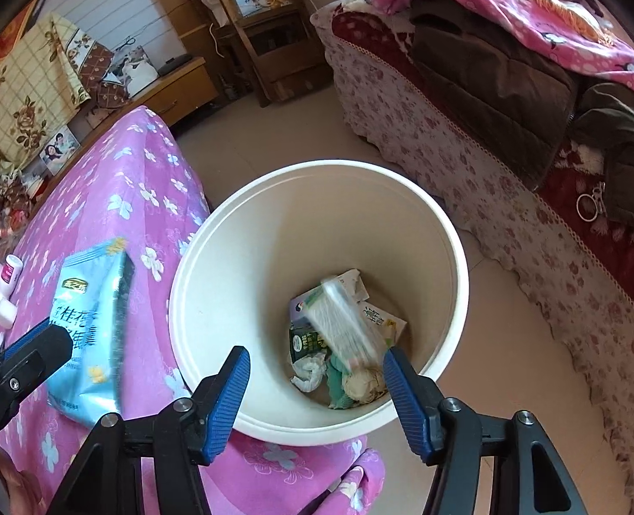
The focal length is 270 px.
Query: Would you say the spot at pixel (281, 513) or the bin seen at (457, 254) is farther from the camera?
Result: The bin seen at (457, 254) is farther.
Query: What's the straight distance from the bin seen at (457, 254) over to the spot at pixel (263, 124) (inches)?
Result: It's about 46.1 in.
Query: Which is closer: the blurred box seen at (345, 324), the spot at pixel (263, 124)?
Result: The blurred box seen at (345, 324) is nearer.
